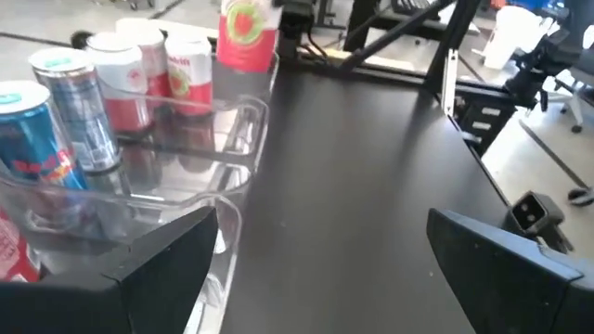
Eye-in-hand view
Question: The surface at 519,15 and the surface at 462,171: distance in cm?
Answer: About 462.3 cm.

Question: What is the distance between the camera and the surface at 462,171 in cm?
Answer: About 48.7 cm.

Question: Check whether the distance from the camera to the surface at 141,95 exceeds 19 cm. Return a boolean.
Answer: True

